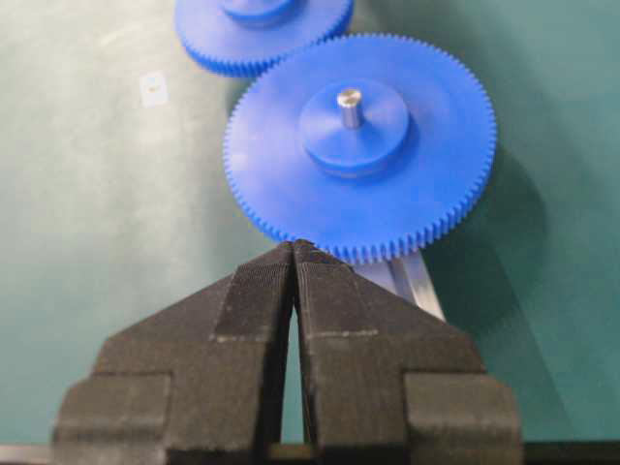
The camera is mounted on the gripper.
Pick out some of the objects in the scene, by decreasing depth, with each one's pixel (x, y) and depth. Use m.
1. blue plastic gear: [233, 38]; 0.399 m
2. blue plastic gear: [421, 157]; 0.328 m
3. metal rail: [407, 277]; 0.327 m
4. metal pin: [349, 100]; 0.320 m

